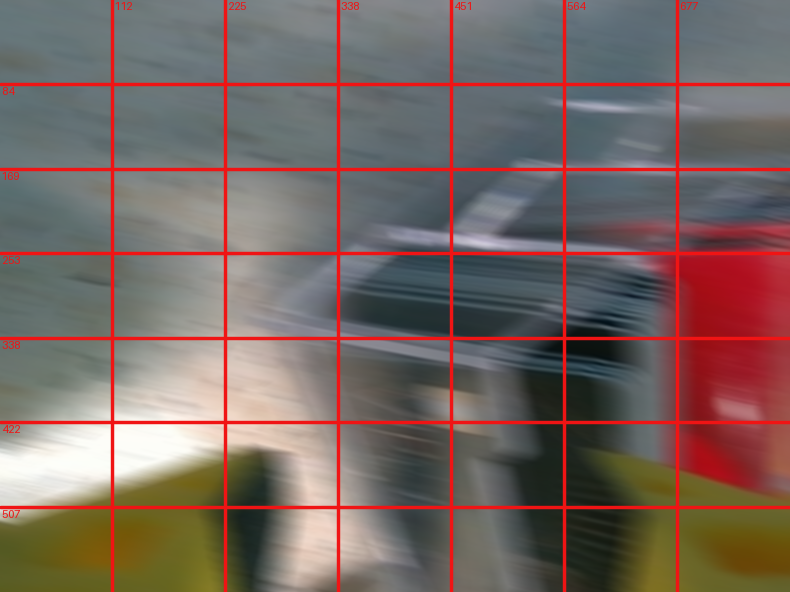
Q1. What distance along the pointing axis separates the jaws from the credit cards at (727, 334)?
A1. roughly 33 mm

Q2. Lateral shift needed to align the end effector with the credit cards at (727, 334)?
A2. 58 mm to the right

